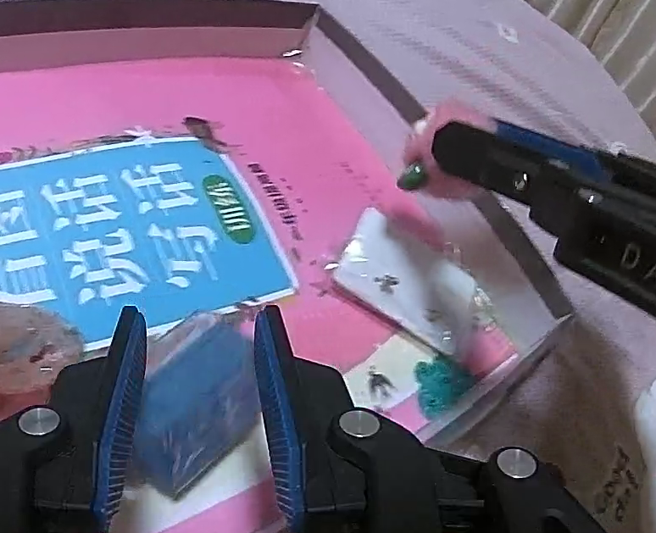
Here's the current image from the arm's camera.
(1) Need to know the nearer one: the spot at (x=178, y=420) or the spot at (x=25, y=230). Answer in a sentence.
Solution: Weighing the spot at (x=178, y=420) against the spot at (x=25, y=230) for camera distance, the nearer is the spot at (x=178, y=420).
(2) Nearer to camera: the spot at (x=64, y=182), or the spot at (x=455, y=529)? Answer in a sentence.
Solution: Of the two, the spot at (x=64, y=182) and the spot at (x=455, y=529), the one nearest the camera is the spot at (x=455, y=529).
(3) Find the distance between the spot at (x=601, y=308) and the camera. Give it in millimetres. Answer in a sentence.
Solution: The spot at (x=601, y=308) has a depth from the camera of 297 millimeters.
(4) If you stretched a string from the spot at (x=194, y=22) straight to the spot at (x=193, y=268), how long would it be? Give it in millimetres. Answer in a sentence.
Solution: Measured in 3D, the distance from the spot at (x=194, y=22) to the spot at (x=193, y=268) is 143 millimeters.
(5) What's the camera's distance to the spot at (x=194, y=22)? Give it in millimetres. Answer in a sentence.
Solution: The distance from the camera to the spot at (x=194, y=22) is 246 millimeters.
(6) Estimate the real-world distance between the spot at (x=64, y=182) and the spot at (x=455, y=529). Give it in millimetres. Answer in a sentence.
Solution: distance from the spot at (x=64, y=182) to the spot at (x=455, y=529) is roughly 175 millimeters
(7) Could you tell me how far apart the spot at (x=25, y=230) and the spot at (x=601, y=308) really are? Give it in millimetres. Answer in a sentence.
Solution: distance from the spot at (x=25, y=230) to the spot at (x=601, y=308) is roughly 313 millimeters
